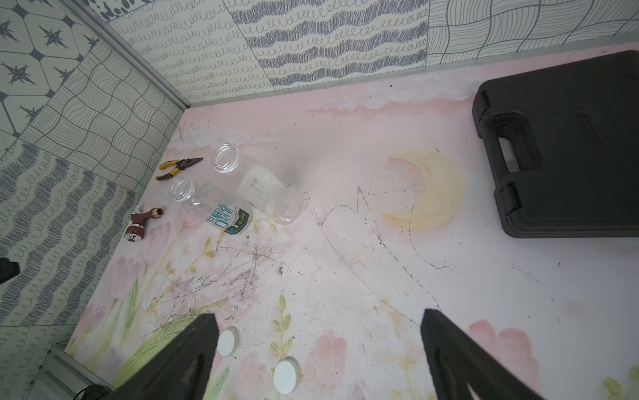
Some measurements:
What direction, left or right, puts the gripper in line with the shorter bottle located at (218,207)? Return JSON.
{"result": "left"}

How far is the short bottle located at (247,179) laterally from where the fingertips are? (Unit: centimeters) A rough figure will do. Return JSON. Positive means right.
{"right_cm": -11}

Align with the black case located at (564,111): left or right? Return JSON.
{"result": "right"}

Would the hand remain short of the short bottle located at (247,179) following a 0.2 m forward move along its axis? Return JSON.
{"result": true}

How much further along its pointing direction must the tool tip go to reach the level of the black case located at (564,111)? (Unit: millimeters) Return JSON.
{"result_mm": 259}

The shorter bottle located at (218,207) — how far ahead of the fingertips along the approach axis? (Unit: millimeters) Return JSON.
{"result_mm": 294}

